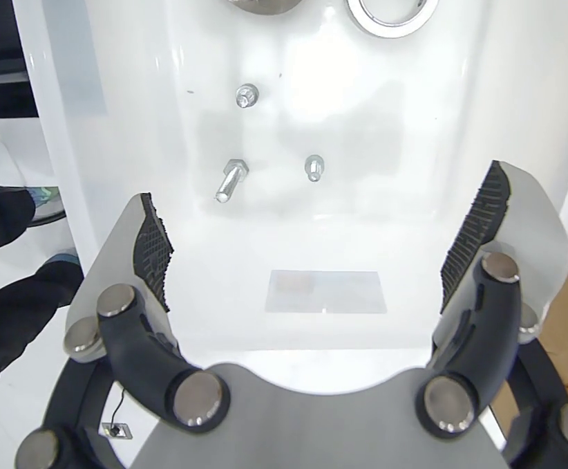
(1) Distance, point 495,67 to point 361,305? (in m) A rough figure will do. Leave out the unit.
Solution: 0.16
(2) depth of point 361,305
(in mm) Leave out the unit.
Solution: 172
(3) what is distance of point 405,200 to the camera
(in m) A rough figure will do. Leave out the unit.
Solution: 0.22
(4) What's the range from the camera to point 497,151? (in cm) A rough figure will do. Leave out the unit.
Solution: 19
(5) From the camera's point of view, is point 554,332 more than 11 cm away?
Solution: yep
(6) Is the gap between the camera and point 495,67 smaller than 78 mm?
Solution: nope
